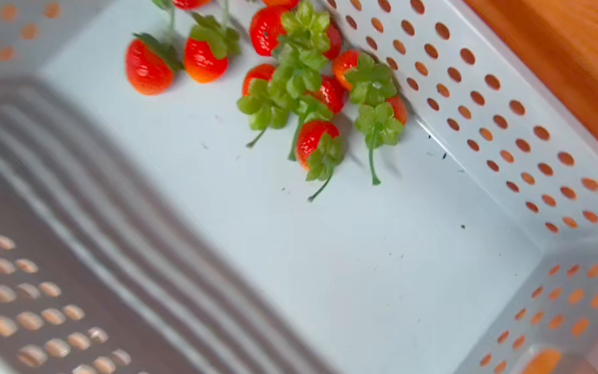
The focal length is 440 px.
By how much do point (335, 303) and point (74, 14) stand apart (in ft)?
0.65

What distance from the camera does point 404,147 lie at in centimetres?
25.3

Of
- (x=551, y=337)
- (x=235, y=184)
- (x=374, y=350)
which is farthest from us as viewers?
(x=235, y=184)

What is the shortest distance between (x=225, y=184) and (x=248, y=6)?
9.5cm

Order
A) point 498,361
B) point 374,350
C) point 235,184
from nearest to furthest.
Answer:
point 498,361, point 374,350, point 235,184

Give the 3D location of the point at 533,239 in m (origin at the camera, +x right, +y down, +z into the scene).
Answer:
(0.136, 0.028, 0.239)

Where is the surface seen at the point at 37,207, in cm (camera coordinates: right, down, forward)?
(-13.4, 1.2, 25.4)

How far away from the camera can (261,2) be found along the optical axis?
10.54 inches

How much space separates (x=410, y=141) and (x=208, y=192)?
4.57 inches

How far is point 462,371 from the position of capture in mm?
220

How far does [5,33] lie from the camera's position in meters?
0.24

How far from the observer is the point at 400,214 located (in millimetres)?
246

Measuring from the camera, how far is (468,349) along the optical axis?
8.99 inches

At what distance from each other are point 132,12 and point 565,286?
10.53 inches

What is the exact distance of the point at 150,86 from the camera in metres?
0.26

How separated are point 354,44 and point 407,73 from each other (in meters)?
0.04

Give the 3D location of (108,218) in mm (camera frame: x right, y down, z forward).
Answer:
(-99, 17, 252)

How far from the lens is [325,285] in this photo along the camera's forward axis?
24.0 cm

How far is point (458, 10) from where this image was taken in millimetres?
182

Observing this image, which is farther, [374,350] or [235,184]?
[235,184]

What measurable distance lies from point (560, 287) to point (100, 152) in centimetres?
24.9

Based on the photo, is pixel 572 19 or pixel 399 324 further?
pixel 572 19

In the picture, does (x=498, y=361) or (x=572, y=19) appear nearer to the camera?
(x=498, y=361)
